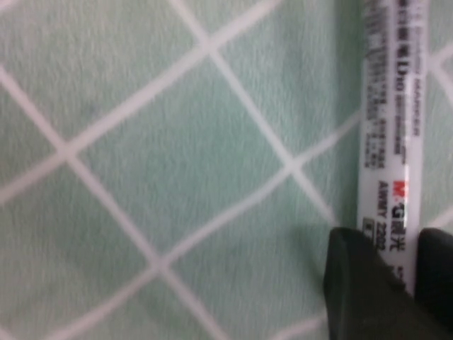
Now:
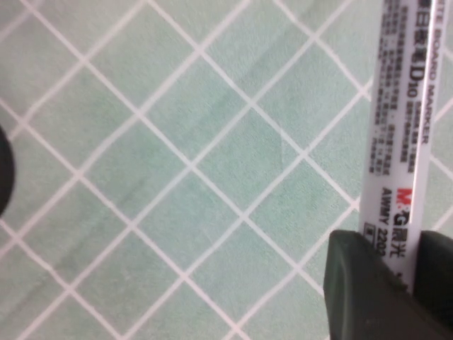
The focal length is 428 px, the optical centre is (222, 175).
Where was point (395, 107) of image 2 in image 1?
moved
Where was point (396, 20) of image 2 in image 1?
moved
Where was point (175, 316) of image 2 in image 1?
out of view
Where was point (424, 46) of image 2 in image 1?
moved
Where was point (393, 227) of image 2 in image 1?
moved
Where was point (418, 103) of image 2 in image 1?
moved
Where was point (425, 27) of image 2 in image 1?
moved
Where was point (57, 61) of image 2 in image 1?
out of view
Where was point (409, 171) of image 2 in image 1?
moved
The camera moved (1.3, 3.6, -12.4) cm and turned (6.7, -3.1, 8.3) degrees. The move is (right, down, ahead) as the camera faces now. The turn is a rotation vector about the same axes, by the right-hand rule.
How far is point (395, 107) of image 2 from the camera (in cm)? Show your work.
Same point in image 1: it moved, so can't triangulate
Depth ~ 10.9 cm
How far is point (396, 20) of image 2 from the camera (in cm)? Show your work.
Same point in image 1: it moved, so can't triangulate
Depth ~ 10.6 cm
